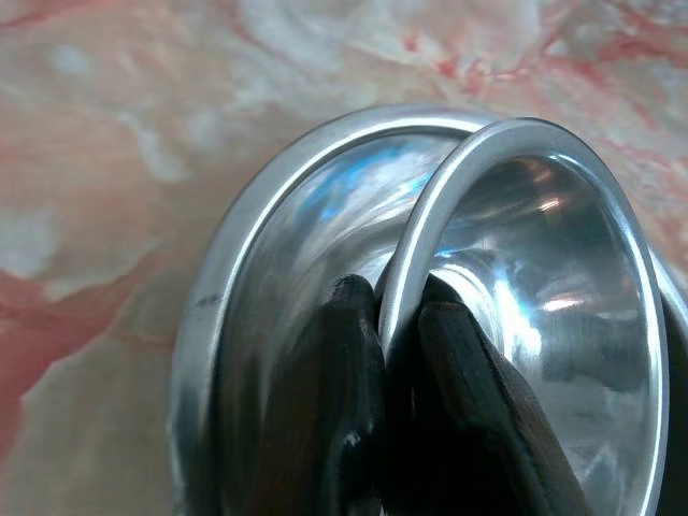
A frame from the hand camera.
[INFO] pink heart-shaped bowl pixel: Not visible.
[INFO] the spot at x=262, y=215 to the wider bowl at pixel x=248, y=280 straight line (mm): 17
